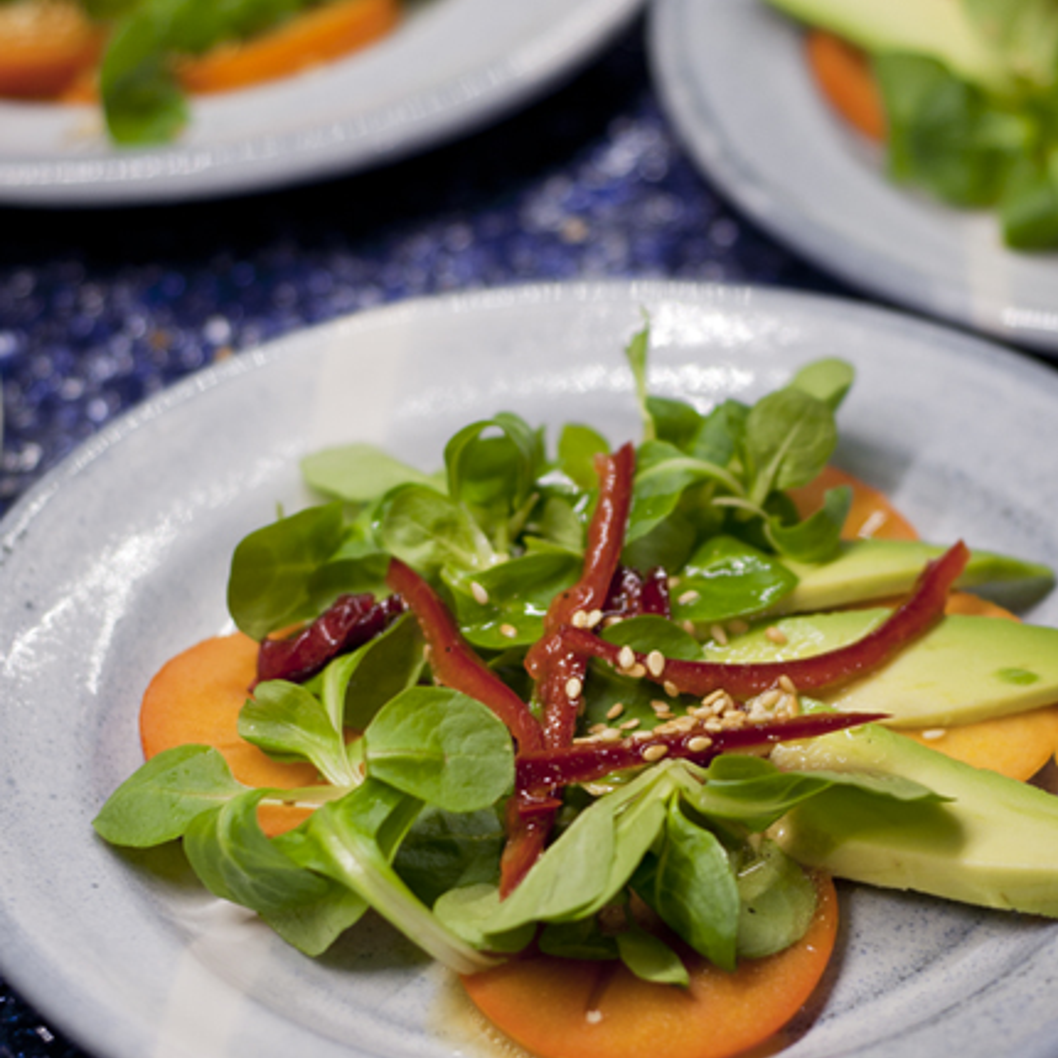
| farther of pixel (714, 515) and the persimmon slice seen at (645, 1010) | Pixel (714, 515) |
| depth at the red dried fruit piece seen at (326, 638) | 41.0 centimetres |
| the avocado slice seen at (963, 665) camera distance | 41.0 centimetres |
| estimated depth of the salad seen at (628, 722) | 40.0 centimetres |
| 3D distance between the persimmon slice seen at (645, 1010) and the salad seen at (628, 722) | 5.4 centimetres |
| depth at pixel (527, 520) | 43.5 centimetres |
